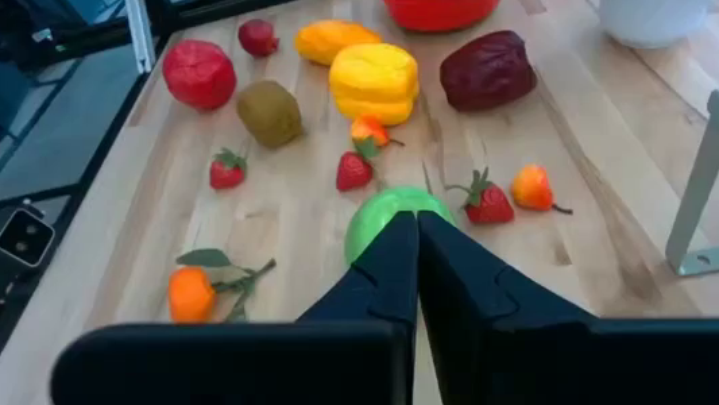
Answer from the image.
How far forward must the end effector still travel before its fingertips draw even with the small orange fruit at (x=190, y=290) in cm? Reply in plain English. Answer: Around 16.0 centimeters to go.
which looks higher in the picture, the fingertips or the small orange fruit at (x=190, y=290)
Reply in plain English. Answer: In the picture, the fingertips appear higher than the small orange fruit at (x=190, y=290).
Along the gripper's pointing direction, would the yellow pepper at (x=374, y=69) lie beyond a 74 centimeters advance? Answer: No
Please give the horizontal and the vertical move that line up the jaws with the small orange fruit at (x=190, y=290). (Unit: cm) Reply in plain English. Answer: 14.5 centimeters left and 13.9 centimeters down, roughly.
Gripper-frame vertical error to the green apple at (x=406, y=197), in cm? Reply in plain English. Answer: It's 6.7 centimeters down.
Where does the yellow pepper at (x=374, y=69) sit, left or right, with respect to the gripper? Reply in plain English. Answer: For the yellow pepper at (x=374, y=69), it's left.
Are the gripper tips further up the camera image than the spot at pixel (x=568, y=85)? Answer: No.
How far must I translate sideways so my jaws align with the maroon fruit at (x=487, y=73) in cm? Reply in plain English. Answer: Probably 7.9 centimeters right.
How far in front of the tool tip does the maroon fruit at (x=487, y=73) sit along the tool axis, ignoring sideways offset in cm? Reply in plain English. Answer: The maroon fruit at (x=487, y=73) is 28.4 centimeters ahead.
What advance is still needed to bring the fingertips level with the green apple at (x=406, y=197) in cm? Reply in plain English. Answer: 16.2 centimeters more.
